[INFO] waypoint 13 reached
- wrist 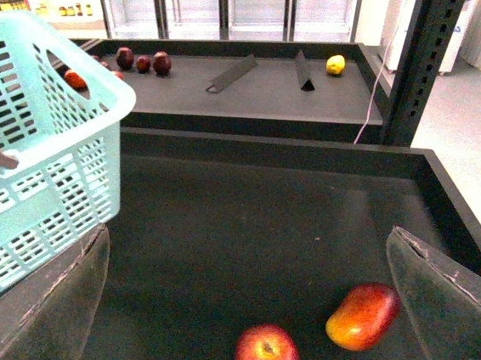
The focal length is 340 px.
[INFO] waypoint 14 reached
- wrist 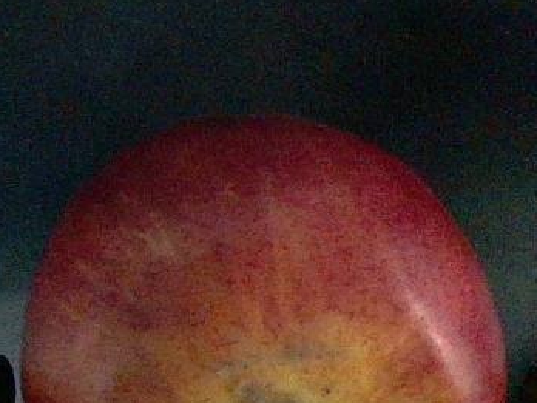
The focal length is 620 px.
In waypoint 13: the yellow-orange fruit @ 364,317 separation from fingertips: 0.418 m
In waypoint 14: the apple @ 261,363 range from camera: 0.070 m
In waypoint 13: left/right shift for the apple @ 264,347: right: 0.044 m
